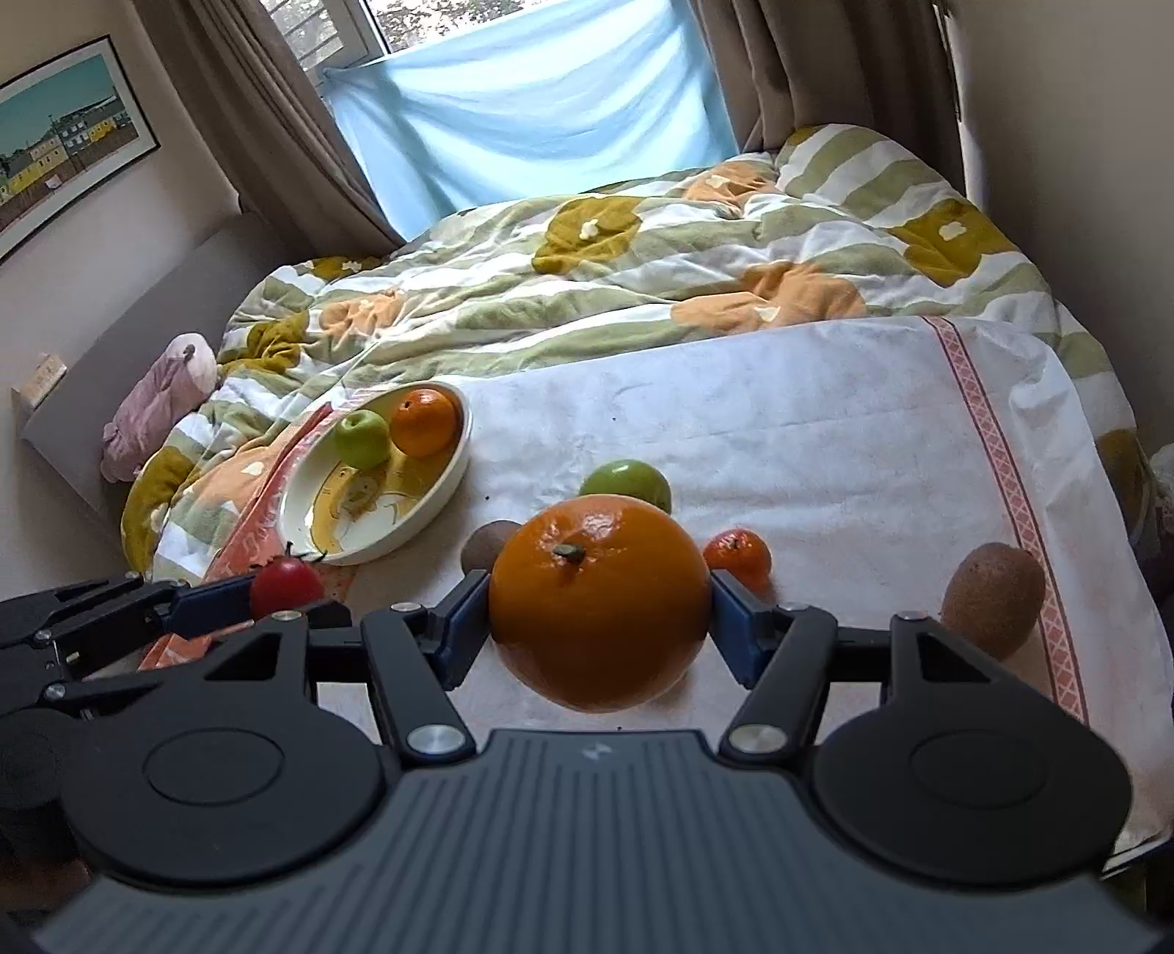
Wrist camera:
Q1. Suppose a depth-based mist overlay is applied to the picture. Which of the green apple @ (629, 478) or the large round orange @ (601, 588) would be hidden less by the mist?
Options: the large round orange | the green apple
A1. the large round orange

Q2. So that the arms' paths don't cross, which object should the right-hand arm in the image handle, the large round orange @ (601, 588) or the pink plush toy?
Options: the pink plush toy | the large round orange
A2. the large round orange

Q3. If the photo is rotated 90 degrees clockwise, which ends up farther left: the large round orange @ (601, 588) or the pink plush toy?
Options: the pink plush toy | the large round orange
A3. the large round orange

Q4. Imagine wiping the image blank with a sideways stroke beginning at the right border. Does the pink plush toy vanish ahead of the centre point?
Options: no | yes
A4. no

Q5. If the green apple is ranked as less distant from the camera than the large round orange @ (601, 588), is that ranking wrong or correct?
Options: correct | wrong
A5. wrong

